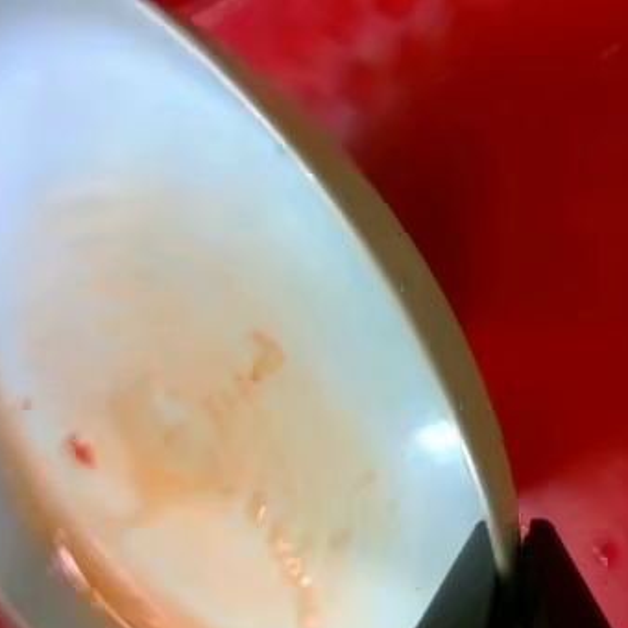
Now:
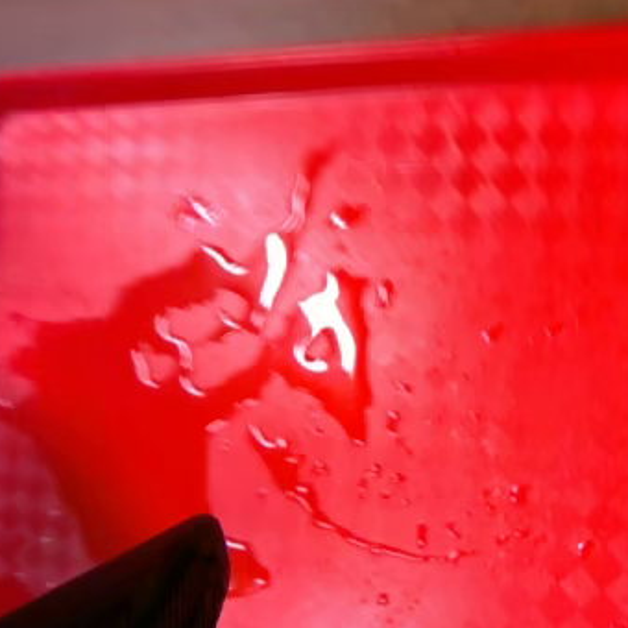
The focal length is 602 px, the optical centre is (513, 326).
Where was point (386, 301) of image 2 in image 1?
hidden
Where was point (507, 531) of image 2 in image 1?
hidden
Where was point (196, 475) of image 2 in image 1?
hidden
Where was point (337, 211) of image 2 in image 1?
hidden
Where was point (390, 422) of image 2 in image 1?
hidden
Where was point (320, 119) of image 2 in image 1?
hidden
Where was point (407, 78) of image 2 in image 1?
out of view
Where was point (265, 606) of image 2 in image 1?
out of view
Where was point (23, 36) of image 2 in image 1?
out of view
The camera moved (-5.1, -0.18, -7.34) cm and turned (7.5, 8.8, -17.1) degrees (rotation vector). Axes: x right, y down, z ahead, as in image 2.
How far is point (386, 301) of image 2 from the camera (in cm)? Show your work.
Same point in image 1: hidden, so can't triangulate
Estimated depth: about 25.2 cm
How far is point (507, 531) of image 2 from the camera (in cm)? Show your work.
Same point in image 1: hidden, so can't triangulate
Estimated depth: about 23.8 cm
